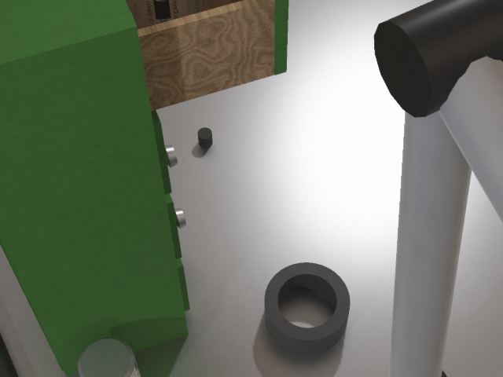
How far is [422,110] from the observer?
2.168ft

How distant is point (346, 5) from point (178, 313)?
2.077ft

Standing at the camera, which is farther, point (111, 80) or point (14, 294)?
point (14, 294)

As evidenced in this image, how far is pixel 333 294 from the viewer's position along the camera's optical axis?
48.60 inches

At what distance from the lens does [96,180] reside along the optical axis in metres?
0.888

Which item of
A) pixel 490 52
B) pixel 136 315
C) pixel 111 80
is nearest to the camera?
pixel 490 52

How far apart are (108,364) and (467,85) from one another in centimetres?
61.5

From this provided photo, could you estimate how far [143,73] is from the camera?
78.7 cm

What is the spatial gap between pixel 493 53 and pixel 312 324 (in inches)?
26.32

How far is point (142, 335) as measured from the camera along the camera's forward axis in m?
1.199

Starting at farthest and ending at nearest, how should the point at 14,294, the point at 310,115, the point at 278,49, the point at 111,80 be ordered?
the point at 310,115 > the point at 14,294 > the point at 278,49 > the point at 111,80

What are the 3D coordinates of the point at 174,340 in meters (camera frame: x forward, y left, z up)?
(1.241, 0.101, -0.199)

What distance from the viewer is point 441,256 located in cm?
82.2

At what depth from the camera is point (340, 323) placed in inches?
47.21

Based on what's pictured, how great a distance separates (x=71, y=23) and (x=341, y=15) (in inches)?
33.87

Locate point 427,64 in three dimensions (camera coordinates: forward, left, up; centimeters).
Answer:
(62.9, -11.7, 8.2)

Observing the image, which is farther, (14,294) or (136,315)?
(14,294)

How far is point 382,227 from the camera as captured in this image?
1328mm

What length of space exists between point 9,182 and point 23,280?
17.8cm

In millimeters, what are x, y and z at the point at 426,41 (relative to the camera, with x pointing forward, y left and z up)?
(631, -116, 98)

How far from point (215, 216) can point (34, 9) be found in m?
0.629

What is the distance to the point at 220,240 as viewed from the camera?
1319 millimetres

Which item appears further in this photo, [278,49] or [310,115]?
[310,115]
